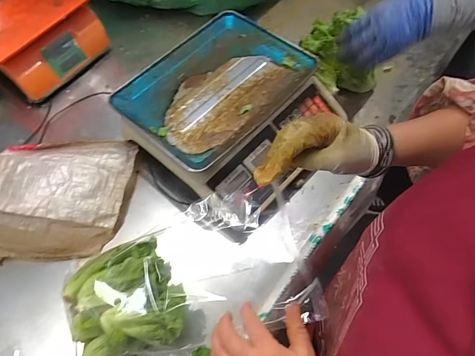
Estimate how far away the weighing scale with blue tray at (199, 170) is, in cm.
63.1
